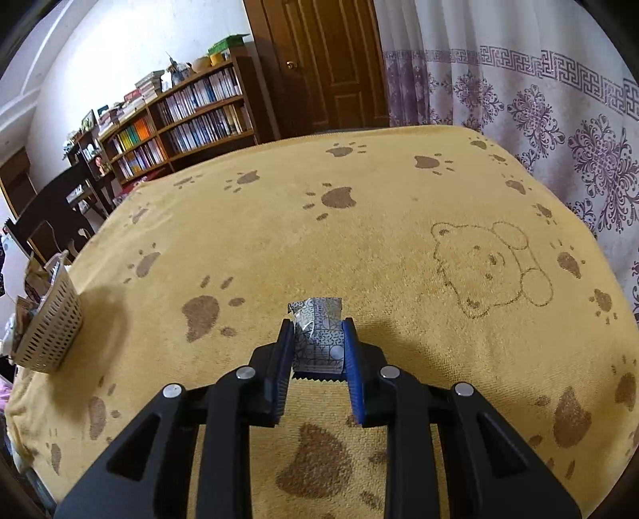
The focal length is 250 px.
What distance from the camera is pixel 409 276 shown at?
0.563 ft

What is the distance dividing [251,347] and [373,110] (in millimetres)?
1657

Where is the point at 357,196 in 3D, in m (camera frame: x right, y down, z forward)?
(0.042, -0.072, 0.256)

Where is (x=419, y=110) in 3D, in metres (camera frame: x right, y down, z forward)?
(0.509, -0.758, 0.976)

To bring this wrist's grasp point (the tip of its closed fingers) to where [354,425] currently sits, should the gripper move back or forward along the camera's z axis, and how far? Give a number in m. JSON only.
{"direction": "back", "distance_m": 0.019}

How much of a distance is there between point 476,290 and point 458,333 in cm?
3.9

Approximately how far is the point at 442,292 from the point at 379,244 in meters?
0.067

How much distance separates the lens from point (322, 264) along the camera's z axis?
196 mm

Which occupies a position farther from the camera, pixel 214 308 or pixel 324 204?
pixel 324 204

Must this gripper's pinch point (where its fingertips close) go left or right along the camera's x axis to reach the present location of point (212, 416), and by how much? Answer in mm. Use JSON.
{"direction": "left", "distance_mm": 31}

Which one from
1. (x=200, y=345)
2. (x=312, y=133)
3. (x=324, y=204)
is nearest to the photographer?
(x=200, y=345)

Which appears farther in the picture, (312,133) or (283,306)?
(312,133)

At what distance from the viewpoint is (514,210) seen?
0.637ft

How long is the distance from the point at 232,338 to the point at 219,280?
6.4 cm

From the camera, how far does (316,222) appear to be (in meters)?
0.237

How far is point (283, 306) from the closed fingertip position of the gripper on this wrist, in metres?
0.054

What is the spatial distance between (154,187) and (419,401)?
22.84 inches

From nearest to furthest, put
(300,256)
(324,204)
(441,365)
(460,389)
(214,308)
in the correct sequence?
(460,389) < (441,365) < (214,308) < (300,256) < (324,204)

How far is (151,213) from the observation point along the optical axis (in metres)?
0.347

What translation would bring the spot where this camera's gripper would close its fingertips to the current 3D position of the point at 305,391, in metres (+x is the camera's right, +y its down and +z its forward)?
(-0.008, 0.038, 0.000)

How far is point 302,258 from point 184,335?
0.388 feet

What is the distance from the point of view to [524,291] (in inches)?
5.33

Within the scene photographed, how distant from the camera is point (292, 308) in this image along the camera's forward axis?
0.130 metres

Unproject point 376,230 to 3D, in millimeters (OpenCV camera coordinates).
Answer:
(51, -28, 212)

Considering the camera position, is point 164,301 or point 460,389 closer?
point 460,389

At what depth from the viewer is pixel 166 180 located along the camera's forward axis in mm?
451

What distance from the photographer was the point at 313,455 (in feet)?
0.333
